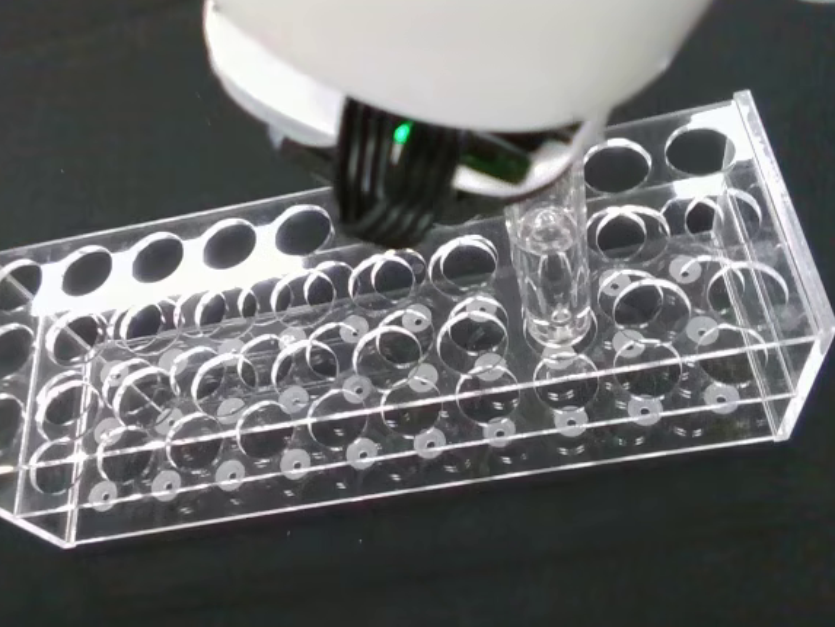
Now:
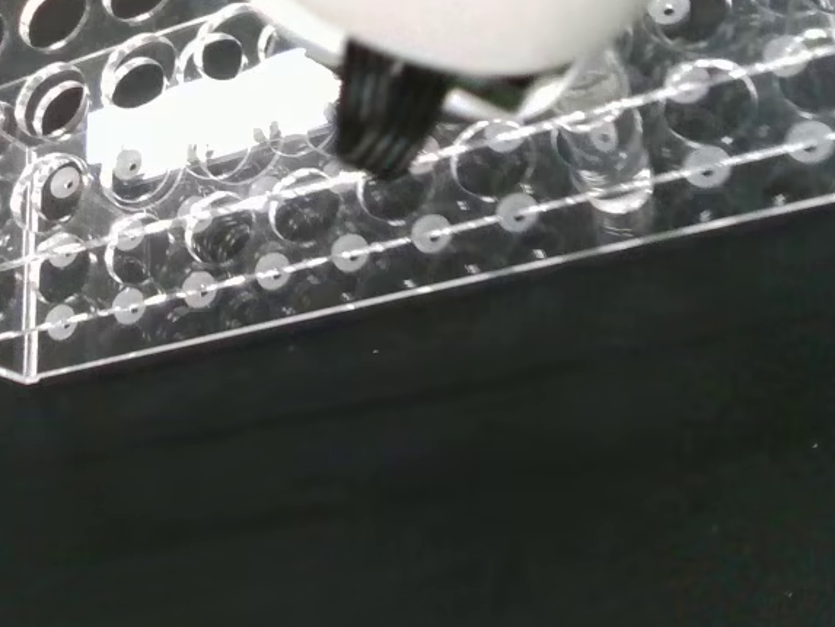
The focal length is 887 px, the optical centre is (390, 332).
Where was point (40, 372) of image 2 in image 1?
[77, 539]
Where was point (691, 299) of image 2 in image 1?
[632, 512]
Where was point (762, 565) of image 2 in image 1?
out of view
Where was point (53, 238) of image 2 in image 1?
[106, 424]
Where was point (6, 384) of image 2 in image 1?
[50, 547]
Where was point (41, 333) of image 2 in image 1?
[83, 509]
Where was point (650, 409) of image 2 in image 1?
[600, 600]
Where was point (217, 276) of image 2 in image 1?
[249, 468]
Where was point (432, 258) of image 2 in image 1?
[425, 461]
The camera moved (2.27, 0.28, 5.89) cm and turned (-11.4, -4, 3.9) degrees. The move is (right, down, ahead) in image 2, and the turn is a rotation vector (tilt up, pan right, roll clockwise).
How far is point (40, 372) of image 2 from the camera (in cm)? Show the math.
Match in image 1: (77, 539)
Lens distortion: small
Without the rotation = (77, 539) rotated by (11.4, 4, -3.9) degrees = (161, 374)
Shift in x = 161 - 40 = 121 px
Pixels from centre = 161 - 390 = -229 px
Depth = (focal length · move right - pixels from centre · move ahead) / shift = (887 · 2.27 - (-229) · 5.89) / 121 = (2013.49 - (-1348.81)) / 121 = 3362.3 / 121 = 27.8 cm
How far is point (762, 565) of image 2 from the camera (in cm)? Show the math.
Match in image 1: out of view, so can't triangulate
Estimated depth ≈ 20.2 cm
